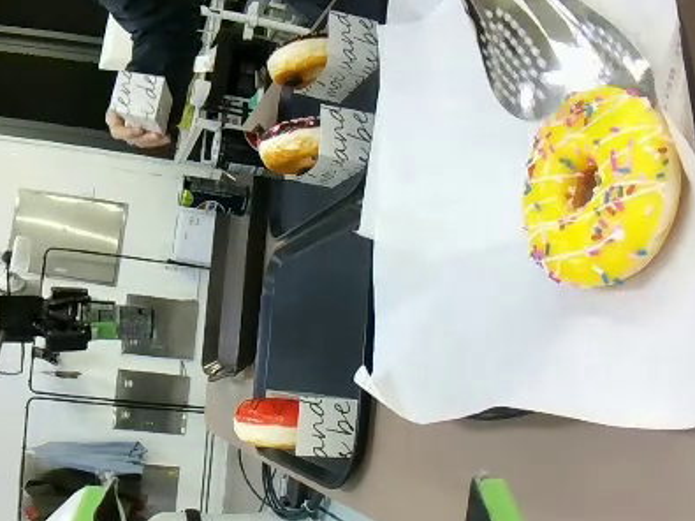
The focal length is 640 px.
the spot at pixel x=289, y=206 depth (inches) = 27.5
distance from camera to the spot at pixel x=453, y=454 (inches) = 15.9
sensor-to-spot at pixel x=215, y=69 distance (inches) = 56.9
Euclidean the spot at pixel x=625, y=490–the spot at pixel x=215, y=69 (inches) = 54.1
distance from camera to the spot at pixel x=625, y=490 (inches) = 10.4
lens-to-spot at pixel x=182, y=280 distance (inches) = 99.7
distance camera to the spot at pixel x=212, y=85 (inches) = 56.4
